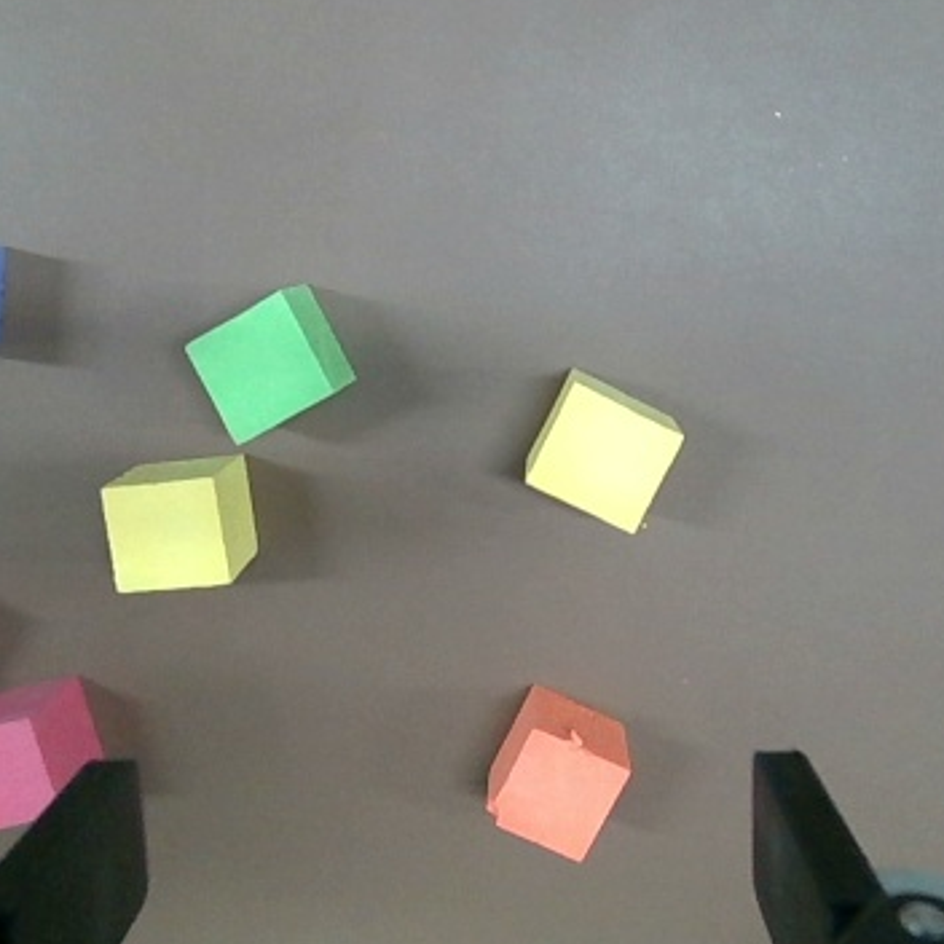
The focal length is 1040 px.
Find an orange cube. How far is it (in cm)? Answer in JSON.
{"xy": [564, 776], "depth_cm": 55.8}
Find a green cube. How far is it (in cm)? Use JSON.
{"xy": [266, 360], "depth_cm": 52.8}
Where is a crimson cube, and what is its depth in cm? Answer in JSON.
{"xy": [9, 752], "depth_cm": 56.9}
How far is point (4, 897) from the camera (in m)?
0.11
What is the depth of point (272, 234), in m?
0.58
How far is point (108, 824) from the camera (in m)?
0.14
